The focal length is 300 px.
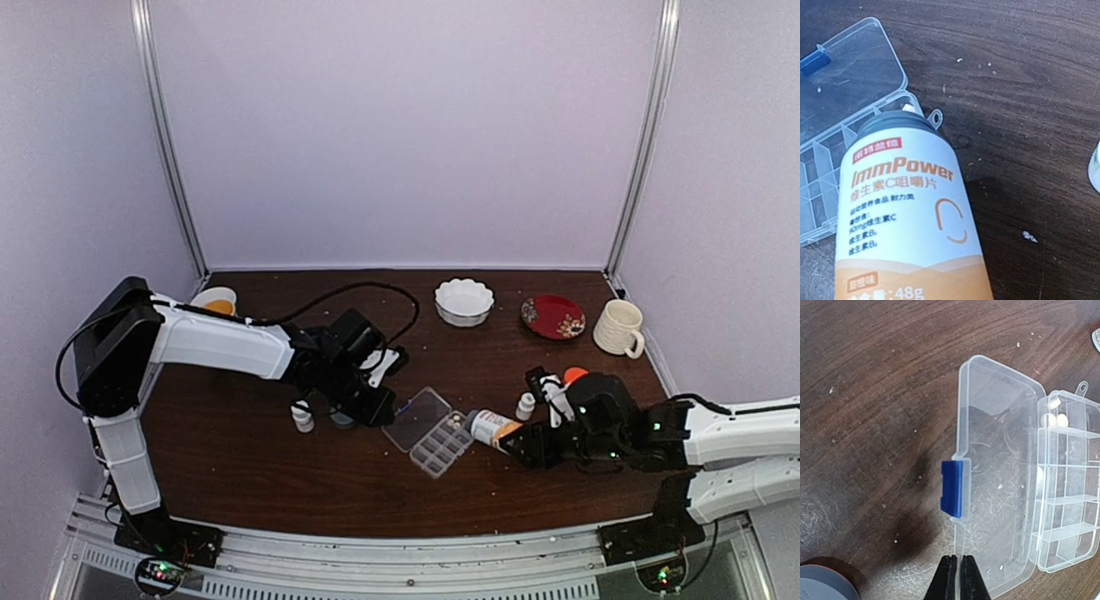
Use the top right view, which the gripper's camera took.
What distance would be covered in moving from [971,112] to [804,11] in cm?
24.5

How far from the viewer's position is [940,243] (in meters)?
0.080

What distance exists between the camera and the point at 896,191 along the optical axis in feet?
0.293

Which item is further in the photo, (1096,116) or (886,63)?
(886,63)

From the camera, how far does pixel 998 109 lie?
0.601 feet

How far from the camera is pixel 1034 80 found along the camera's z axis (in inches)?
7.22

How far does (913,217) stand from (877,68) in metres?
0.167

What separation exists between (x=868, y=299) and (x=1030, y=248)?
10.4 cm

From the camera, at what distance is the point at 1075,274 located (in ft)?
0.455

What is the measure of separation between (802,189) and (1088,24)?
23.0cm

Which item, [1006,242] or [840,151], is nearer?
[1006,242]

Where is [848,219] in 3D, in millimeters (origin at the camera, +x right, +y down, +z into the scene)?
(-31, 22, 89)

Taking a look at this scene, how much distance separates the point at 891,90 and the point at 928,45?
1.76 inches

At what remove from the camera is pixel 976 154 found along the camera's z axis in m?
0.177

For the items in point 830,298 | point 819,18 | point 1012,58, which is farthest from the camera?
point 819,18

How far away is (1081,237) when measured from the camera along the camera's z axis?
0.145 metres

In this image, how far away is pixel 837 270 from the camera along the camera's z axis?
82mm

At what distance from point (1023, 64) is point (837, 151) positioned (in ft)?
0.457

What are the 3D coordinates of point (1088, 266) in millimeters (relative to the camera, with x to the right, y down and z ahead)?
(73, 59, 138)

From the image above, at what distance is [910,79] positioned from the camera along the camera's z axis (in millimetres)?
210

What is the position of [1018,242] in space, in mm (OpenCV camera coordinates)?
(37, 48, 153)

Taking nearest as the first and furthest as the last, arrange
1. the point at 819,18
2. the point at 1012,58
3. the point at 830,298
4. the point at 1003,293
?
the point at 1003,293 → the point at 830,298 → the point at 1012,58 → the point at 819,18

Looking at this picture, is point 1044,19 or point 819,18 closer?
point 1044,19
